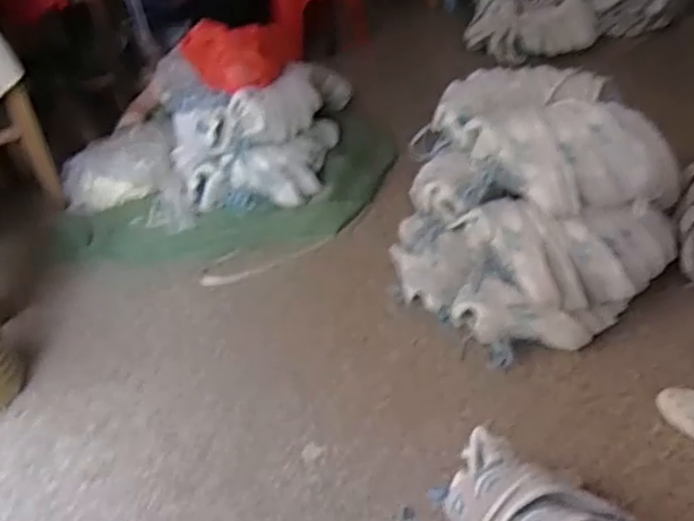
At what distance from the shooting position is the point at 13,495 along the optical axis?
107.1 cm

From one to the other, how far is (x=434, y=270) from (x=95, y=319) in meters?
0.678

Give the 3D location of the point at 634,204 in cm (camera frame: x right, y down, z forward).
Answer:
(49.4, -9.6, 115.6)

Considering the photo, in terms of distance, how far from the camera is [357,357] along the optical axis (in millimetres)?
1256

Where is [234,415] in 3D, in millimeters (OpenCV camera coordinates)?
(-189, 261, 1167)

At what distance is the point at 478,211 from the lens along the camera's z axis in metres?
1.243

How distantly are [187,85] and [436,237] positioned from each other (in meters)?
0.738

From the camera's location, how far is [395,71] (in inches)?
85.99

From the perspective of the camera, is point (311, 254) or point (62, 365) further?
point (311, 254)

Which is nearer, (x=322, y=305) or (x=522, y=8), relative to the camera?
(x=322, y=305)

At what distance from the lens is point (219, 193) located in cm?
163.2

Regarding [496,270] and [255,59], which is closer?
[496,270]

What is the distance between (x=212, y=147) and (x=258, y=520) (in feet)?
2.862

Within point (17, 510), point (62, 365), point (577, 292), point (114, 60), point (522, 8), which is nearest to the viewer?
point (17, 510)

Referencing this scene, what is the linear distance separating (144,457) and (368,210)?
767 millimetres

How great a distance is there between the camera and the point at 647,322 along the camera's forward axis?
3.912 ft

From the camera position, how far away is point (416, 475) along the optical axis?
3.417ft

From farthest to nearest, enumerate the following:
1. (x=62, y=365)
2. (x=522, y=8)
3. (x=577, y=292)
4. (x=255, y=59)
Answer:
(x=522, y=8) > (x=255, y=59) > (x=62, y=365) > (x=577, y=292)

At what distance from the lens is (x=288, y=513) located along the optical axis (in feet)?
3.332

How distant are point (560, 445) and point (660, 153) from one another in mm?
542

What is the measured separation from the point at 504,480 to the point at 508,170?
1.761ft

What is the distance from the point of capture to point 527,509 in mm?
857

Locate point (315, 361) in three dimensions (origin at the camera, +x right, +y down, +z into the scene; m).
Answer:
(-0.057, 0.185, 1.256)
